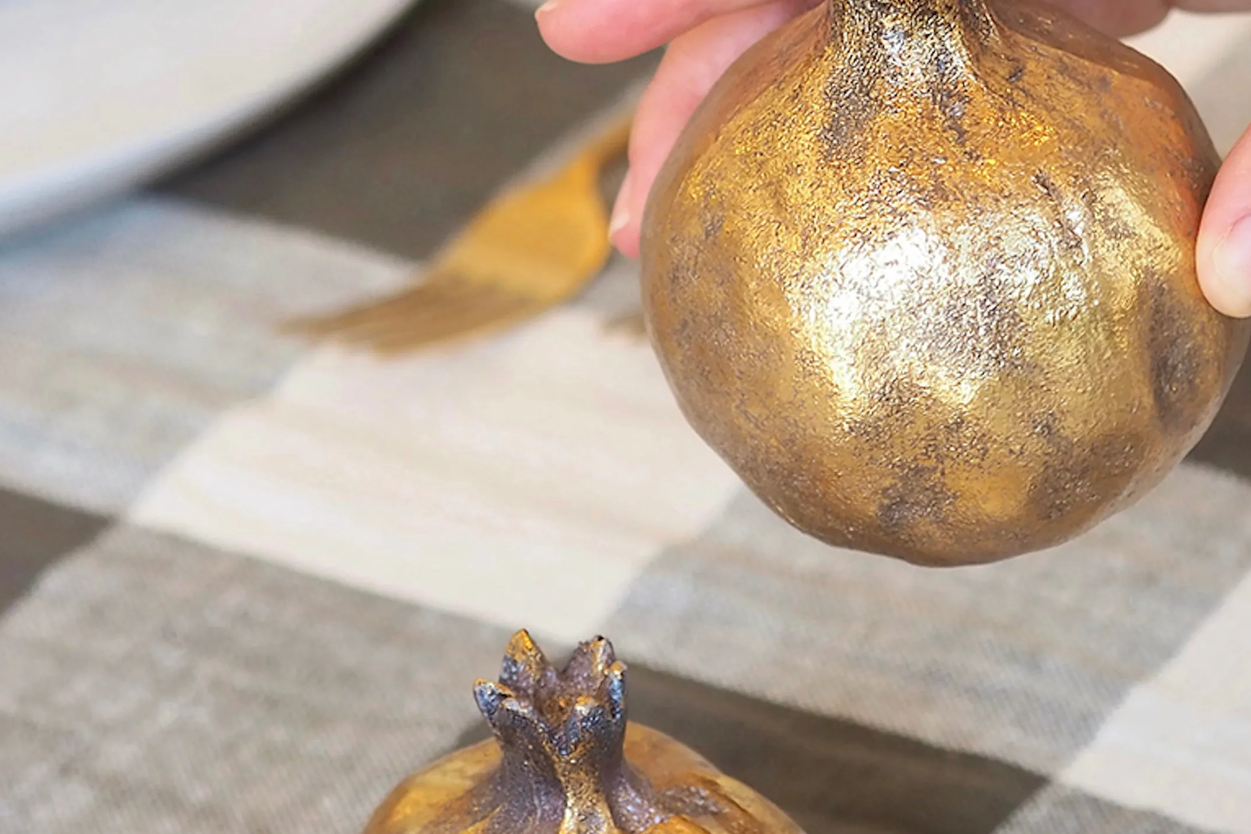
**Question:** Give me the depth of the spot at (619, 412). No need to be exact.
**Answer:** Roughly 703 mm.

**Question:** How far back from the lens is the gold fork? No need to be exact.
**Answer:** That's 736 mm.

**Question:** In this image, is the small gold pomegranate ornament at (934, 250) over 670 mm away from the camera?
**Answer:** no

